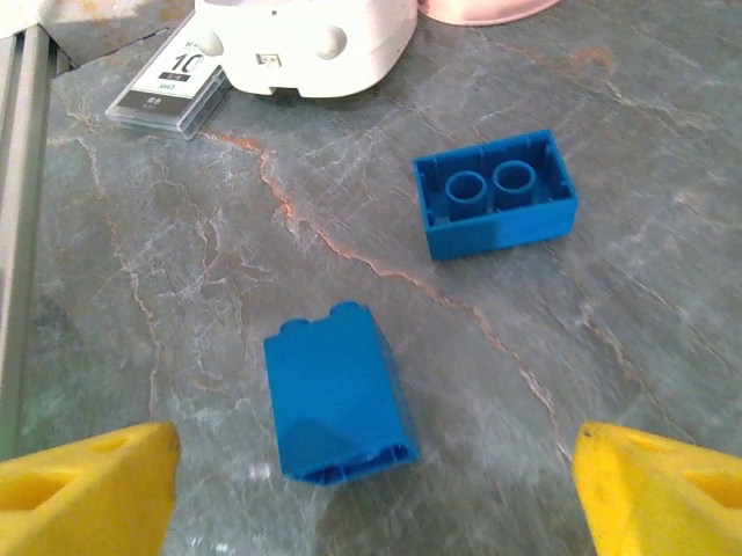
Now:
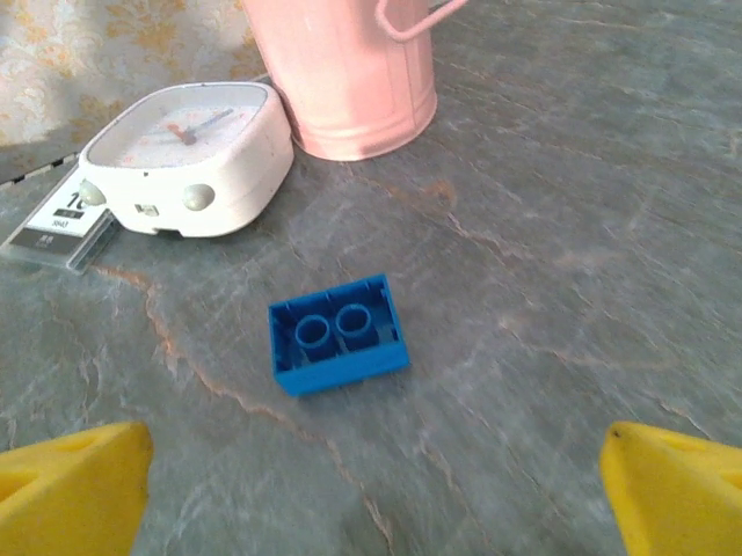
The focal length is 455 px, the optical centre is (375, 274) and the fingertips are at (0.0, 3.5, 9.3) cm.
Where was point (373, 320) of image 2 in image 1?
[538, 177]
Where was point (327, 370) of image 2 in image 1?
[489, 224]
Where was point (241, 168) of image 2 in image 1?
[377, 13]
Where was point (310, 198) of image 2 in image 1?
[437, 65]
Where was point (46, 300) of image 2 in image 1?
[156, 163]
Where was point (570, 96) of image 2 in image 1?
out of view
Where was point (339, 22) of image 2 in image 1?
out of view
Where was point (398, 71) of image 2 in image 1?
out of view
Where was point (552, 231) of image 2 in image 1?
[740, 99]
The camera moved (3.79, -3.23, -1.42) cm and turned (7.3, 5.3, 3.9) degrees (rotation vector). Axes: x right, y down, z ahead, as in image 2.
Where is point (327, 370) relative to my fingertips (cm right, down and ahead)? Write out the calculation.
In image 1: (489, 224)
Lens distortion: small
Without the rotation = (489, 224) rotated by (-7.3, -5.3, -3.9) degrees = (443, 277)
Shift in x = 443 − 327 = 116 px
Pixels from centre = 443 − 375 = 68 px
Depth = (focal length × move right − pixels from centre × move ahead) / shift = (455 × 3.79 − 68 × (-1.42)) / 116 = (1724.45 − (-96.56)) / 116 = 1821.01 / 116 = 15.7 cm
Right of the camera = (x − centre x) × depth / focal length = (327 − 375) × 15.7 / 455 = -1.7 cm
Down from the camera = (y − centre y) × depth / focal length = (370 − 274) × 15.7 / 455 = 3.3 cm
Offset = (right, down, depth) − fingertips = (-1.7, 3.3, 15.7) − (0.0, 3.5, 9.3) = (-1.7, -0.2, 6.4) cm
Is that point where the fingertips would close? no
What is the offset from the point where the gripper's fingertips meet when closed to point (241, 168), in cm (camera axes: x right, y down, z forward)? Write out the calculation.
In image 1: (377, 13)
Lens distortion: small
Without the rotation = (377, 13) rotated by (-7.3, -5.3, -3.9) degrees = (321, 86)
Shift in y = 86 − 168 = -82 px
Pixels from centre = 86 − 274 = -188 px
Depth = (focal length × move down − pixels from centre × move ahead) / shift = (455 × (-3.23) − (-188) × (-1.42)) / (-82) = (-1469.65 − 266.96) / (-82) = -1736.61 / (-82) = 21.2 cm
Right of the camera = (x − centre x) × depth / focal length = (241 − 375) × 21.2 / 455 = -6.2 cm
Down from the camera = (y − centre y) × depth / focal length = (168 − 274) × 21.2 / 455 = -4.9 cm
Offset = (right, down, depth) − fingertips = (-6.2, -4.9, 21.2) − (0.0, 3.5, 9.3) = (-6.2, -8.4, 11.9) cm
Is that point where the fingertips would close? no
